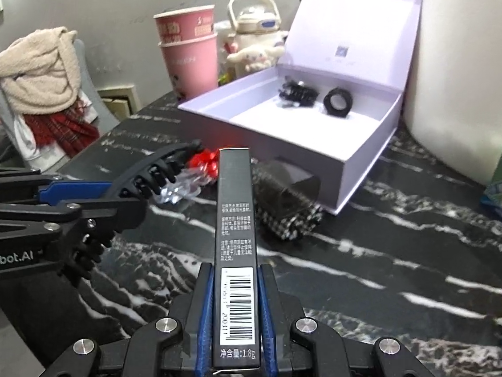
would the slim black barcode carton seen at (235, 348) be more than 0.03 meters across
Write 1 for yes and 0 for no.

0

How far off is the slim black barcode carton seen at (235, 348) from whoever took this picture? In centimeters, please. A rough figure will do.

The depth is 9 centimeters.

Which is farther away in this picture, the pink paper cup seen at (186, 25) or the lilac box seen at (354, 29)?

The lilac box is the more distant one.

